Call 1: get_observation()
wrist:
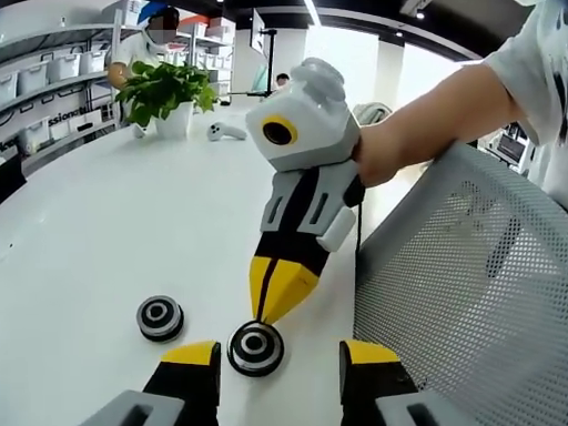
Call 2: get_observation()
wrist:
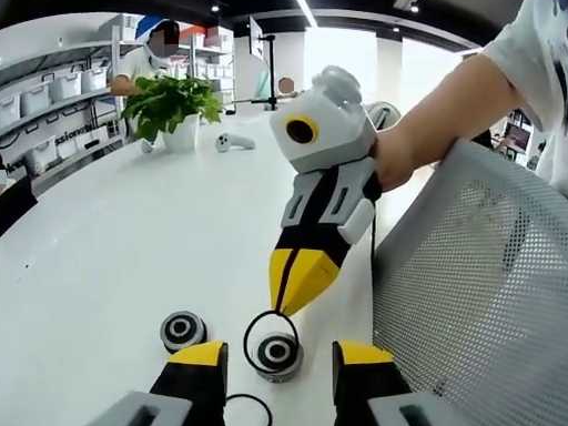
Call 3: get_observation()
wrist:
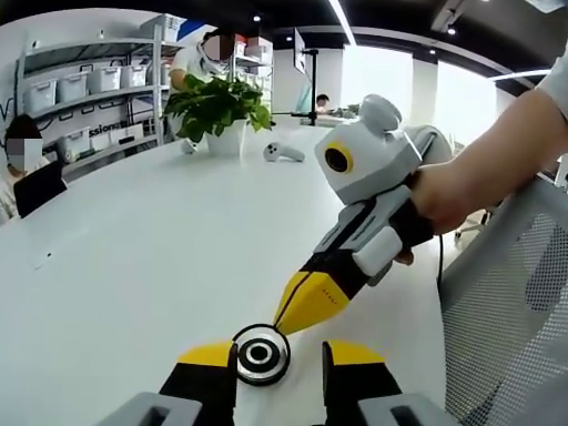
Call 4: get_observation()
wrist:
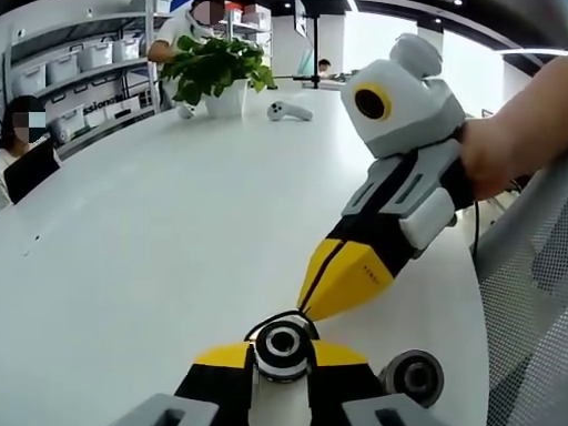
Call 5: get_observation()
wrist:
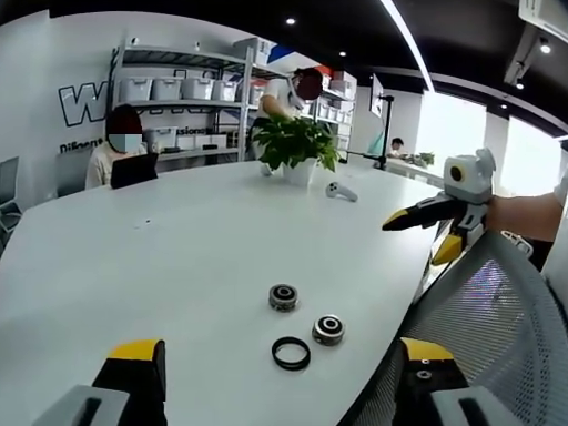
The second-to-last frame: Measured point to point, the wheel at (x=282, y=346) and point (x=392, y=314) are 8.9cm apart.
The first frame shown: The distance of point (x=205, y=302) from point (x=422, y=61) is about 576.3cm.
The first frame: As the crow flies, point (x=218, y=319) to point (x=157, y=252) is 12.5cm.
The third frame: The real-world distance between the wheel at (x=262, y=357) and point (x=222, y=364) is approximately 8.7cm.
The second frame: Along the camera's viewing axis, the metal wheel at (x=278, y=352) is 15.9cm out.
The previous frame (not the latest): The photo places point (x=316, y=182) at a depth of 31.6cm.
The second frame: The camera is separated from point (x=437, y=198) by 22.4cm.
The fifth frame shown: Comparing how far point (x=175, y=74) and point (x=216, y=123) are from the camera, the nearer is point (x=175, y=74).
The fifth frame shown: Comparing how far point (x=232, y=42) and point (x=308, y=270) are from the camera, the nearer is point (x=308, y=270).
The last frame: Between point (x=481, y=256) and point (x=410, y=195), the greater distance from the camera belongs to point (x=410, y=195).
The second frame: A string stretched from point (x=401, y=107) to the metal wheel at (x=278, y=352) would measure 543.5cm.
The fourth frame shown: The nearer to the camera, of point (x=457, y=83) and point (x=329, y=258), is point (x=329, y=258).
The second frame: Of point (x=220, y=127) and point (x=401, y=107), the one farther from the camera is point (x=401, y=107).
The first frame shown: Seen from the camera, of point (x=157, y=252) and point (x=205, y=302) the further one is point (x=157, y=252).
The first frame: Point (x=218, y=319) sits 19.0cm from the camera.
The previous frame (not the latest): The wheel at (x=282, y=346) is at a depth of 11.8cm.
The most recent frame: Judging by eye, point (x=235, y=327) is 27.4cm from the camera.
